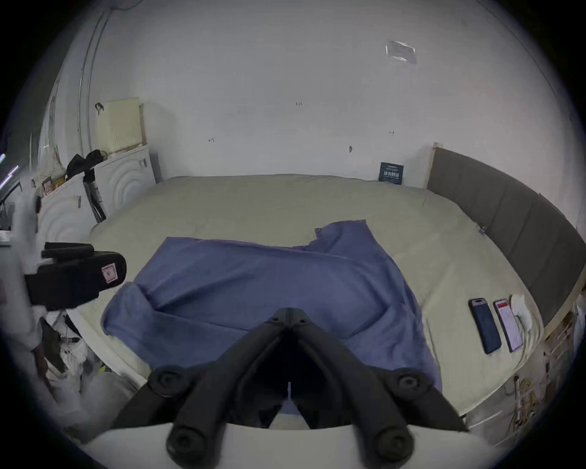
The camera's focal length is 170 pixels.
pixel (186, 202) z-depth ... 27.1 inches
pixel (228, 161) distance to camera ... 44.7 inches
pixel (171, 354) depth value ... 6.9 inches
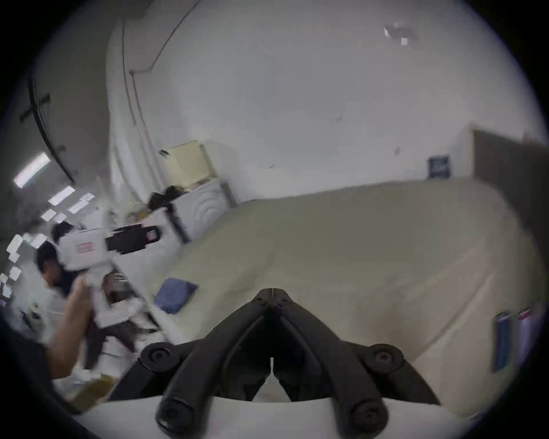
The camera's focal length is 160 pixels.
pixel (299, 132) z-depth ... 42.1 inches
pixel (272, 285) distance to camera ... 20.1 inches
pixel (251, 115) depth value ... 46.1 inches
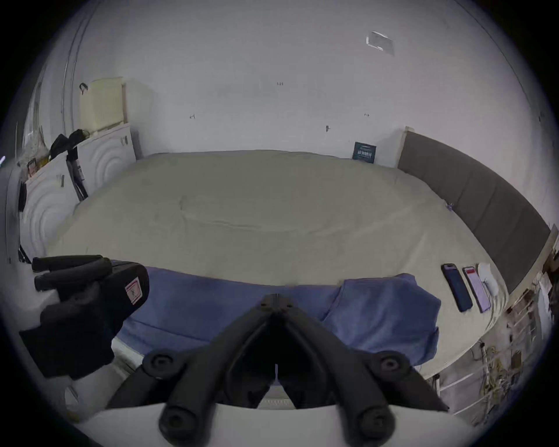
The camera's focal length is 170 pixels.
pixel (211, 134) z-depth ... 40.6 inches
pixel (304, 288) distance to camera ... 10.2 inches
pixel (412, 313) depth value ... 6.4 inches
